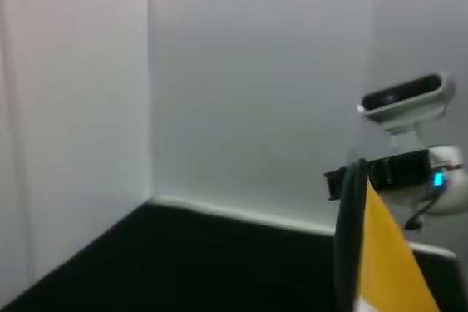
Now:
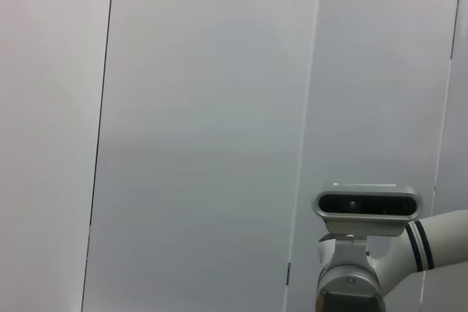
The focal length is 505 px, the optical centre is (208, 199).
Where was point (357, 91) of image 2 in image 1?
out of view
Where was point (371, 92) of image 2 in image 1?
out of view
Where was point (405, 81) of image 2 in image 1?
out of view
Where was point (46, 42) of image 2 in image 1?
out of view
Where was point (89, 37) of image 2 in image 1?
out of view
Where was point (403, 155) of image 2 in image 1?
out of view
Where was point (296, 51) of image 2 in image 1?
out of view
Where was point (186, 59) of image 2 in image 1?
out of view
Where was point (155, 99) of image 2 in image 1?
out of view
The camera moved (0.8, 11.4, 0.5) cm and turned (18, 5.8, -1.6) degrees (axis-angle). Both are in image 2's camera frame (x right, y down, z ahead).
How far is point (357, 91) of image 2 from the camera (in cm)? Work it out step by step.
In image 1: out of view, so can't triangulate
Estimated depth ~ 89.0 cm
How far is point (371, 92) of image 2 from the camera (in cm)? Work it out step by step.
In image 1: out of view, so can't triangulate
Estimated depth ~ 88.8 cm
